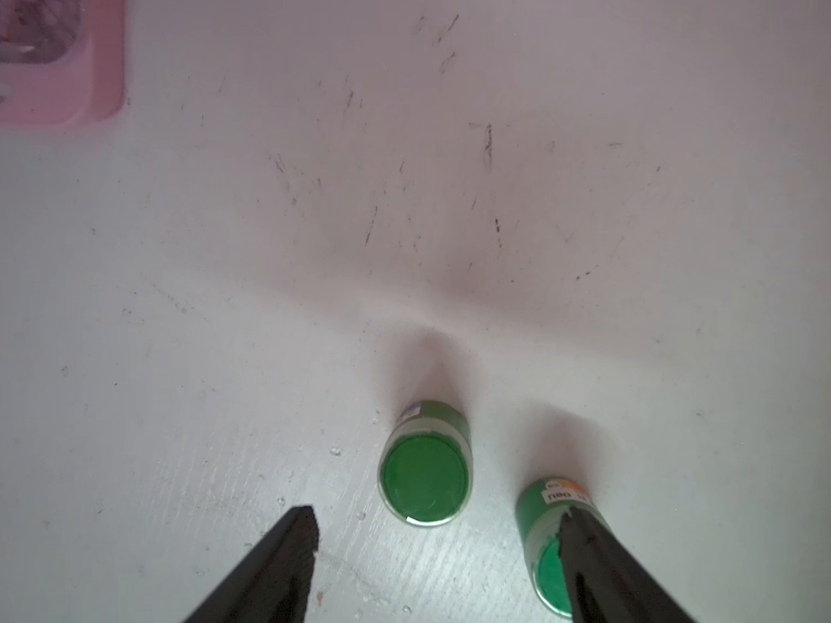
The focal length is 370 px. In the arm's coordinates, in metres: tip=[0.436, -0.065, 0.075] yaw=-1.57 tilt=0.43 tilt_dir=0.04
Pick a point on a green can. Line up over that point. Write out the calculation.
Green can: at (427, 458)
Going straight down, the gripper lands at: (437, 473)
Offset right in the picture ≈ -0.003 m
Offset up in the picture ≈ 0.004 m
Picture right, in the arm's axes = (cos(yaw), sin(yaw)) = (cos(-1.57), sin(-1.57)) = (0.001, -1.000)
Picture up, in the arm's axes = (-sin(yaw), cos(yaw)) = (1.000, 0.001)
Move = offset right × picture right + offset up × picture up = -0.003 × (0.001, -1.000) + 0.004 × (1.000, 0.001) = (0.004, 0.003) m
New position = tip + move = (0.436, -0.065) + (0.004, 0.003) = (0.440, -0.062) m
Length of the move = √(0.004² + 0.003²) = 0.005 m
Lined up before the move (within 0.02 m)? 0.005 < 0.02, so yes
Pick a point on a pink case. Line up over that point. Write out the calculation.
Pink case: at (66, 92)
Going straight down, the gripper lands at: (437, 473)
Offset right in the picture ≈ -0.145 m
Offset up in the picture ≈ 0.133 m
Picture right, in the arm's axes = (cos(yaw), sin(yaw)) = (cos(-1.57), sin(-1.57)) = (0.001, -1.000)
Picture up, in the arm's axes = (-sin(yaw), cos(yaw)) = (1.000, 0.001)
Move = offset right × picture right + offset up × picture up = -0.145 × (0.001, -1.000) + 0.133 × (1.000, 0.001) = (0.133, 0.145) m
New position = tip + move = (0.436, -0.065) + (0.133, 0.145) = (0.569, 0.080) m
Length of the move = √(0.133² + 0.145²) = 0.197 m
Lined up before the move (within 0.02 m)? 0.197 ≥ 0.02, so no
